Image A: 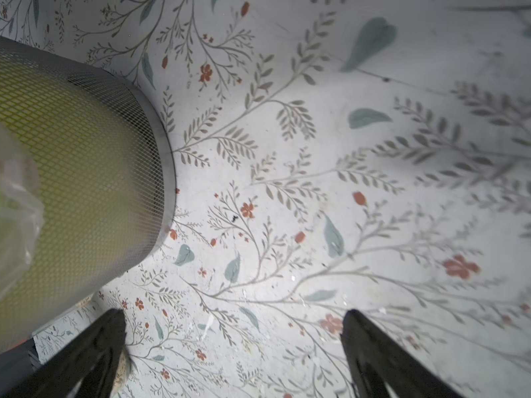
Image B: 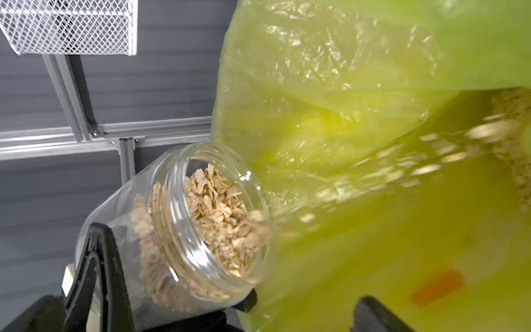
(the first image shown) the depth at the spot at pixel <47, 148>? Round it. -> 5 in
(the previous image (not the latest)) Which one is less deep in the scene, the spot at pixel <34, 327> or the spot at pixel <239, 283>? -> The spot at pixel <34, 327>
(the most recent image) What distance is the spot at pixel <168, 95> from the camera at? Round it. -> 23 in
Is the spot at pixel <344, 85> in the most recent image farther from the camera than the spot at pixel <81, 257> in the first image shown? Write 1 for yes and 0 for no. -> 1
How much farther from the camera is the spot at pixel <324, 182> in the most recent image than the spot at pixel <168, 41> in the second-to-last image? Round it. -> 4 in
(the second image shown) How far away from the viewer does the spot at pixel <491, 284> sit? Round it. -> 10 in
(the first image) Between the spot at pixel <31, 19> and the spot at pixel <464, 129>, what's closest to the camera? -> The spot at pixel <464, 129>
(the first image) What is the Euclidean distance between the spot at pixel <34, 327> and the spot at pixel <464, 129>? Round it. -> 11 in
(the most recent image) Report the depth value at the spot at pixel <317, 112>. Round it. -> 10 in
